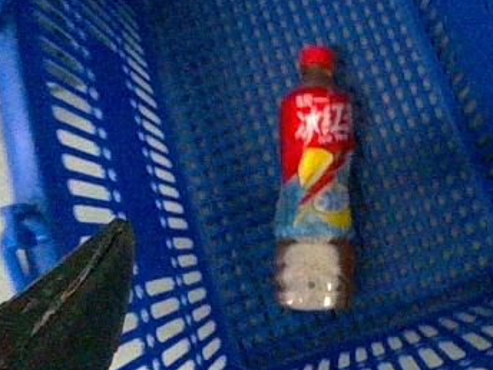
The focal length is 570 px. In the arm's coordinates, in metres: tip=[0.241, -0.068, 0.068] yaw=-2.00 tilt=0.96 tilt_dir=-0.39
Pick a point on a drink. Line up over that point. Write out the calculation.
Drink: at (313, 264)
Going straight down, the gripper lands at: (347, 346)
Gap right in the image ≈ -0.027 m
Gap up in the image ≈ 0.058 m
Image right, in the arm's axes = (cos(yaw), sin(yaw)) = (cos(-2.00), sin(-2.00)) = (-0.416, -0.909)
Image up, in the arm's axes = (-sin(yaw), cos(yaw)) = (0.909, -0.416)
Move = gap right · image right + gap up · image up = -0.027 · (-0.416, -0.909) + 0.058 · (0.909, -0.416) = (0.064, 0.000) m
New position = tip + move = (0.241, -0.068) + (0.064, 0.000) = (0.305, -0.068) m
Length of the move = √(0.064² + 0.000²) = 0.064 m
Lined up to begin with (within 0.02 m)? 0.064 ≥ 0.02, so no
